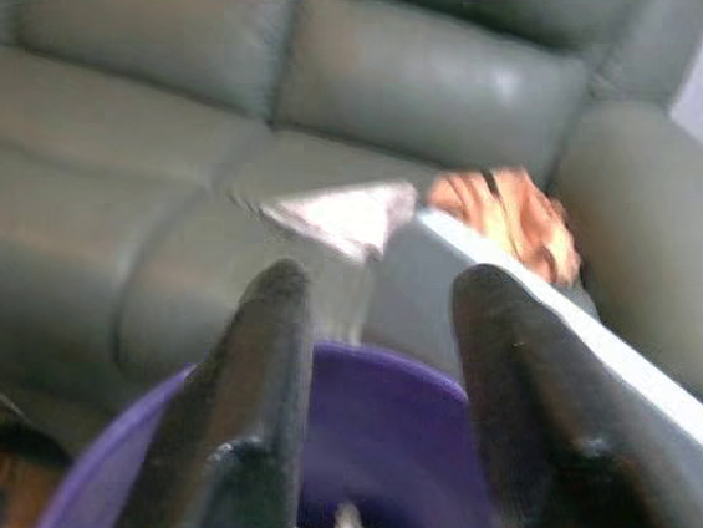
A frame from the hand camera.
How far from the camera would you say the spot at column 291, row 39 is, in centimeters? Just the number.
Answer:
88.7
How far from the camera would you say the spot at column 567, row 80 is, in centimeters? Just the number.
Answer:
86.4
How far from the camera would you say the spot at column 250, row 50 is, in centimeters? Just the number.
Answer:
88.8
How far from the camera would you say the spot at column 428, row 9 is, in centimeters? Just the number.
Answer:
86.5
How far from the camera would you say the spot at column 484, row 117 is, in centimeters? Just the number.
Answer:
85.7
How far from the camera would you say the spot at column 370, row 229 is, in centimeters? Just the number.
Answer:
70.6
